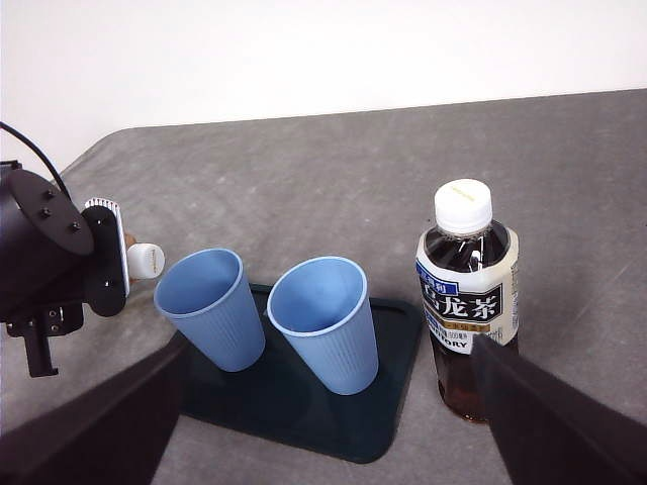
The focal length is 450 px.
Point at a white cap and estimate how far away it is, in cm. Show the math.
Location: (463, 201)
Edges: (435, 209), (490, 204)
Span in the image = sqrt((490 - 435)^2 + (209 - 204)^2) = 55 px
True span: about 2.9 cm
Depth = focal length * true span / span in the image = 450 * 2.9 / 55 = 23.7 cm
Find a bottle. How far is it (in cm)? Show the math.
Location: (466, 257)
Edges: (423, 300), (517, 300)
Span in the image = 517 - 423 = 94 px
True span: about 5.6 cm
Depth = focal length * true span / span in the image = 450 * 5.6 / 94 = 26.8 cm
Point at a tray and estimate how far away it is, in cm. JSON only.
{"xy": [275, 399], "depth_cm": 41.9}
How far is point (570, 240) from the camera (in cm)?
47.4
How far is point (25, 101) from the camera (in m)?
1.021
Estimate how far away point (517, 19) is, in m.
0.627
